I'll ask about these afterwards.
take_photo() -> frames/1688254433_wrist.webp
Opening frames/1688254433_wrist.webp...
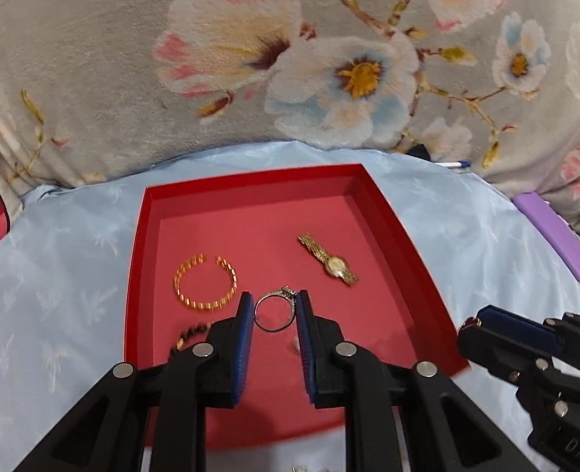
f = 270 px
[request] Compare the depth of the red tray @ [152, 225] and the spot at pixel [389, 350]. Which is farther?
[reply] The red tray @ [152, 225].
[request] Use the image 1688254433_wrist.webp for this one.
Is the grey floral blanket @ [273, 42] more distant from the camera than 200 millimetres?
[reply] Yes.
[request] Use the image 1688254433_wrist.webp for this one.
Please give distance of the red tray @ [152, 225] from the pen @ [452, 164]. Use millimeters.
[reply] ~512 millimetres.
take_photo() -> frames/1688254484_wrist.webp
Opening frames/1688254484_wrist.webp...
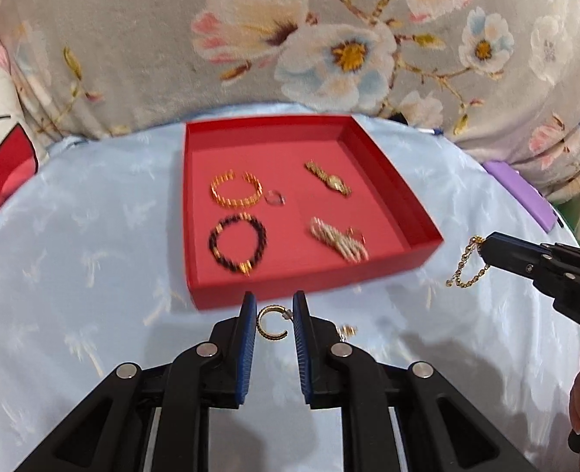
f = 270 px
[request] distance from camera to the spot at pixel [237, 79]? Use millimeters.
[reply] ~393 millimetres.
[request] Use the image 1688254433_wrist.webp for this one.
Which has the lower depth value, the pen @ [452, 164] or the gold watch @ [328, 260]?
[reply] The gold watch.
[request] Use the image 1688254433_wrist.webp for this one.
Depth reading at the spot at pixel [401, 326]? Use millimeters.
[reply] ~224 millimetres.
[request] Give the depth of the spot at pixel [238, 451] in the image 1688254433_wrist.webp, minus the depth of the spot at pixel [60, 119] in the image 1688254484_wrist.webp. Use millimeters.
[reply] -185 millimetres.
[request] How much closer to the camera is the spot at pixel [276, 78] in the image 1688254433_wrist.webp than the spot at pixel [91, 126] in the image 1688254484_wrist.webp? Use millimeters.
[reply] 73 millimetres.
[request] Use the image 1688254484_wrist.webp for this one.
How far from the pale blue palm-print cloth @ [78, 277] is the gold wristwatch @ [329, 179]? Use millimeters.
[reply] ~317 millimetres.
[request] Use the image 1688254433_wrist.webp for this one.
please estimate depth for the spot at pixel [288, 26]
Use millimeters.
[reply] ~238 millimetres.
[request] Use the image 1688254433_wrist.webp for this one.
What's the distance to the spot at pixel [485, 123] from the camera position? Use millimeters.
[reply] ~361 millimetres.
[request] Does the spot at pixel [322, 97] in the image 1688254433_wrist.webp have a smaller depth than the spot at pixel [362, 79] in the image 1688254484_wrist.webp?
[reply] Yes.
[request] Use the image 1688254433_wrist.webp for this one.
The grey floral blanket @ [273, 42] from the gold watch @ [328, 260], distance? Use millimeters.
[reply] ~257 millimetres.
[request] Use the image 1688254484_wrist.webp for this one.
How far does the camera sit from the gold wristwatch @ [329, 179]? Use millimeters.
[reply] ~335 millimetres.
